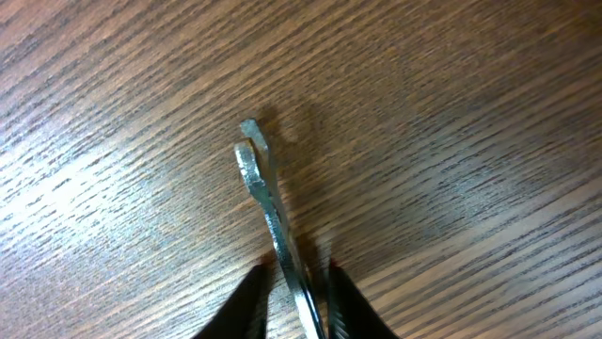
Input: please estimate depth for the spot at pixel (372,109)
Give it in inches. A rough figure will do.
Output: Roughly 3 in from the viewpoint.
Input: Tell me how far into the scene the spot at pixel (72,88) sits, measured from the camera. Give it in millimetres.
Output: That's 81 mm.
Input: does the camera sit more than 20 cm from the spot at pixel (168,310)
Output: no
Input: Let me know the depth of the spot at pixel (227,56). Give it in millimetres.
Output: Its depth is about 79 mm.
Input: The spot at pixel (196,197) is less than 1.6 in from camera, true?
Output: no
